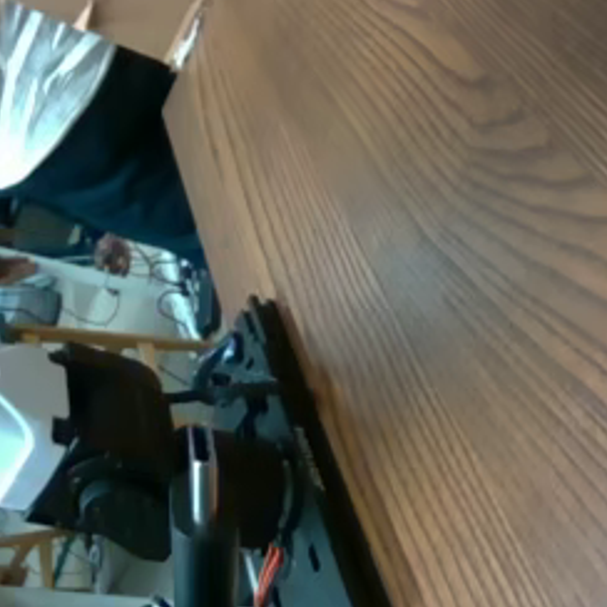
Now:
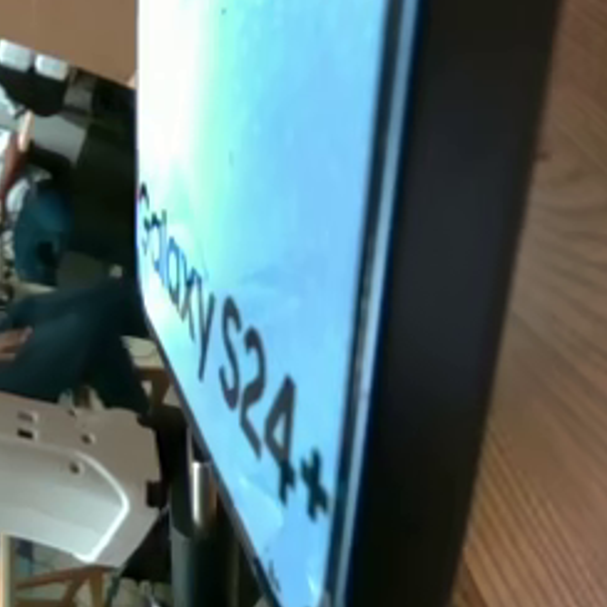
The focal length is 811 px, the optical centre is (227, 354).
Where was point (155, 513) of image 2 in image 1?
[61, 452]
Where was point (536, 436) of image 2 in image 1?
[463, 385]
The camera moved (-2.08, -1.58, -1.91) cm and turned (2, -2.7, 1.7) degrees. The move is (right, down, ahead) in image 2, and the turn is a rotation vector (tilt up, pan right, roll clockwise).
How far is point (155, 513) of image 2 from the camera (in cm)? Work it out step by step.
Match in image 1: (61, 452)
Lens distortion: small
Corrected for the turn = (61, 452) rotated by (-2, 2.7, -1.7) degrees = (103, 484)
Disparity in x = 103 - 155 = -52 px
Pixels from centre = 103 - 227 = -124 px
Depth = (focal length · move right - pixels from centre · move ahead) / disparity = (811 · (-2.08) - (-124) · (-1.91)) / (-52) = (-1686.88 - 236.84) / (-52) = -1923.72 / (-52) = 37.0 cm
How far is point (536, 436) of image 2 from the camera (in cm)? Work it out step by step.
Match in image 1: (463, 385)
Lens distortion: small
Corrected for the turn = (463, 385) rotated by (-2, 2.7, -1.7) degrees = (507, 406)
Disparity in y = 406 - 436 = -30 px
Pixels from centre = 406 - 354 = 52 px
Depth = (focal length · move down - pixels from centre · move ahead) / disparity = (811 · (-1.58) - 52 · (-1.91)) / (-30) = (-1281.38 - (-99.32)) / (-30) = -1182.06 / (-30) = 39.4 cm
